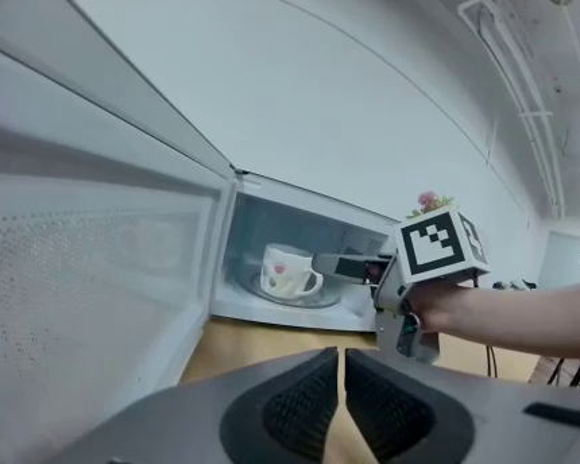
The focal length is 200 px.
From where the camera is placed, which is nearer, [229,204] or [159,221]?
[159,221]

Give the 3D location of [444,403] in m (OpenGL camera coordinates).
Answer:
(0.046, -0.056, -0.039)

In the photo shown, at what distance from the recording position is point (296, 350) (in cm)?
31.0

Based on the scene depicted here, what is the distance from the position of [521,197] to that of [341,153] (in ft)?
10.998

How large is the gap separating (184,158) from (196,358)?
0.819 ft

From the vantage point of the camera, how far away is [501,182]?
5.501 ft

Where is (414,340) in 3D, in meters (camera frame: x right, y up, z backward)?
(0.121, -0.110, -0.161)

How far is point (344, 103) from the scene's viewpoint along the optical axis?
3.505ft

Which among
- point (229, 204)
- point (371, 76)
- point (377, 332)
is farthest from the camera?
point (371, 76)

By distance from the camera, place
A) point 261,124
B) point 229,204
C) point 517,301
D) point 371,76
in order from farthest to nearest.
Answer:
point 371,76, point 261,124, point 229,204, point 517,301

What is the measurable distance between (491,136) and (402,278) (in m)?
2.821

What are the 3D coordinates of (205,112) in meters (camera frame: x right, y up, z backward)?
(-0.412, 0.554, -0.897)

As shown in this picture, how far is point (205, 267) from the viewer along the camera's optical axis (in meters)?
0.279

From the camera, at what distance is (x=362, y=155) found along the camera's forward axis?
114.5 centimetres

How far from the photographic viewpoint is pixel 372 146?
45.57 inches

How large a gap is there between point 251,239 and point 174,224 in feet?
1.368

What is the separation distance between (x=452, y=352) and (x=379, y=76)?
1568 millimetres

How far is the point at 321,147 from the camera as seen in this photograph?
1.072 metres

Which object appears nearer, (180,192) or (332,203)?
(180,192)

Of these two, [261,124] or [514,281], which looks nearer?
[261,124]

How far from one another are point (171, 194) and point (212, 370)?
8.59 inches

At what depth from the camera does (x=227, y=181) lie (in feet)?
0.893

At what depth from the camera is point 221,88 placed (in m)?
0.895
